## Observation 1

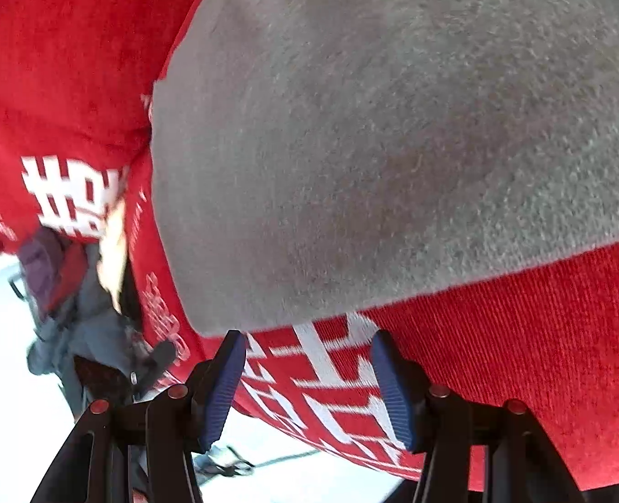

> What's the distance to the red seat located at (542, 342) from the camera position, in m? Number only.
0.072
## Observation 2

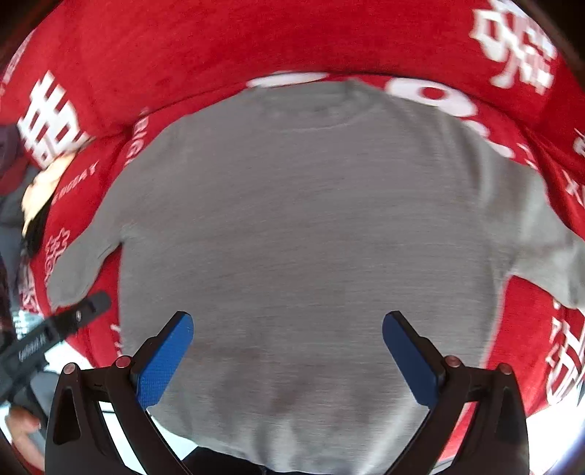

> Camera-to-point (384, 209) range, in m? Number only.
0.174
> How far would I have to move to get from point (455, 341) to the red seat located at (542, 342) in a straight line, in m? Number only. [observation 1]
0.037
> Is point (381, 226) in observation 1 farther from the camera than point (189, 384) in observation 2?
nope
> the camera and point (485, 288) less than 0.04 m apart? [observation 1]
nope
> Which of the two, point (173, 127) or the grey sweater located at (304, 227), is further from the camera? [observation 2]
point (173, 127)
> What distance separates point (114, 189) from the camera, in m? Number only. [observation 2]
0.251
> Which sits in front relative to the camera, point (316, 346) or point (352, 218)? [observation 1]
point (352, 218)
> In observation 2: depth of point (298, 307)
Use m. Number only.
0.177
